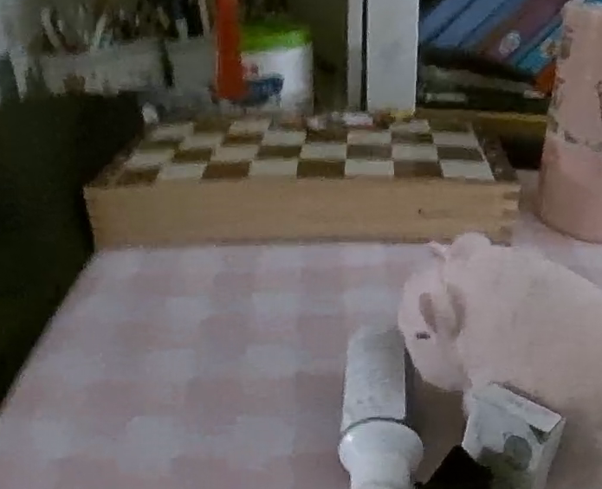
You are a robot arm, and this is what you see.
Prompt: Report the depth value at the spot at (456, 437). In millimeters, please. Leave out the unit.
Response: 242

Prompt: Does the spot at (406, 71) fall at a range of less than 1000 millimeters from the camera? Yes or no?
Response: Yes.

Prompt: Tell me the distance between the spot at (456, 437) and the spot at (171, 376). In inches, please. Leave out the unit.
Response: 5.9

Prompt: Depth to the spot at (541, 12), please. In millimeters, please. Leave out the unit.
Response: 563

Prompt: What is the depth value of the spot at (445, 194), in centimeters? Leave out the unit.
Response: 40.9

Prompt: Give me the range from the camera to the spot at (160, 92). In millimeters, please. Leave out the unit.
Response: 706

